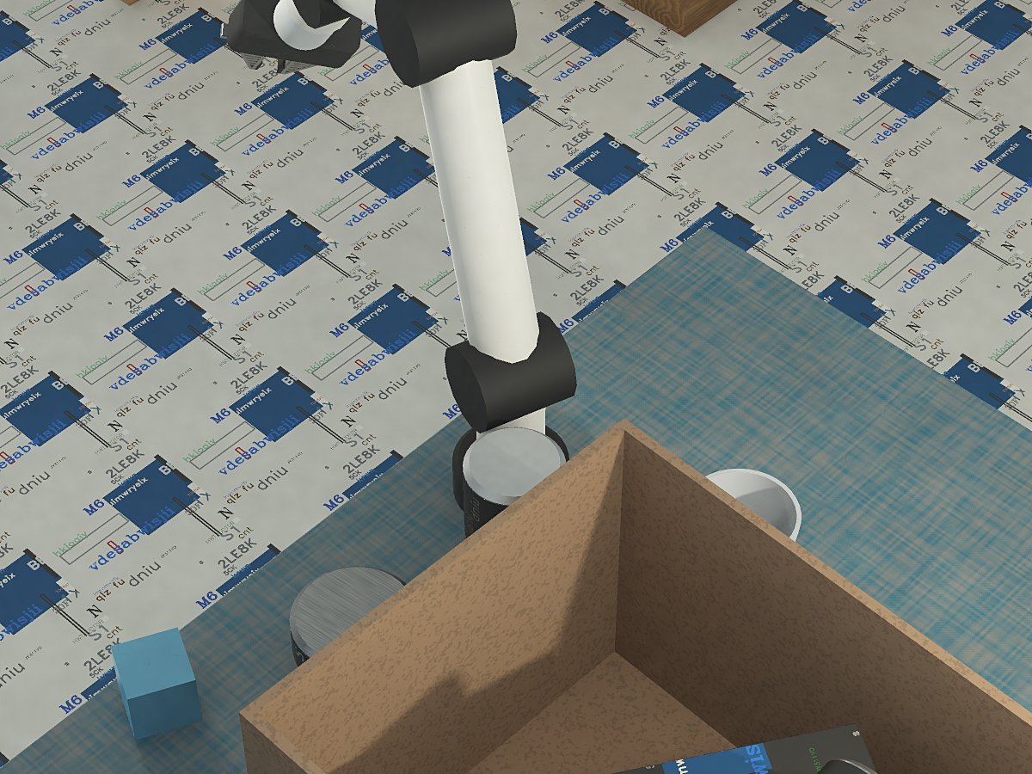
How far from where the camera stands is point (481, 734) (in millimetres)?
1569

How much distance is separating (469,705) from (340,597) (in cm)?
14.6

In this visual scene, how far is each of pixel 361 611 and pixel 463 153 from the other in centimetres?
30.6

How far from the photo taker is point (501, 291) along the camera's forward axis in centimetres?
160.2

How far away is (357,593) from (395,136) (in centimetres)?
135.9

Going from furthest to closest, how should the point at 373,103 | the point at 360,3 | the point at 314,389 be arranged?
the point at 373,103 → the point at 314,389 → the point at 360,3

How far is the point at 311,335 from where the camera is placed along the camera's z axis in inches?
106.77

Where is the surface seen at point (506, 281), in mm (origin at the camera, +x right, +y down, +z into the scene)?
(-6, -67, 1601)

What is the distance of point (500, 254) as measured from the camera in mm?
1590

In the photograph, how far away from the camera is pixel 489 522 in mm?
1440

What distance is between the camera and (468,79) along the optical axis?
1530 mm

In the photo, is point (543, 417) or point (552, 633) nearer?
point (552, 633)

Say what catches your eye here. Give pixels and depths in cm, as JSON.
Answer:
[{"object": "block", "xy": [156, 683], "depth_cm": 158.0}]

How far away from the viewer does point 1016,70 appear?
3.01 m

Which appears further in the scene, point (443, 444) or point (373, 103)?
point (373, 103)

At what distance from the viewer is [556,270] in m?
2.78

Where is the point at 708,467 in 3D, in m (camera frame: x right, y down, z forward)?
(0.134, 0.056, 1.759)

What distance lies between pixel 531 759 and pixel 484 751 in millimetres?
30
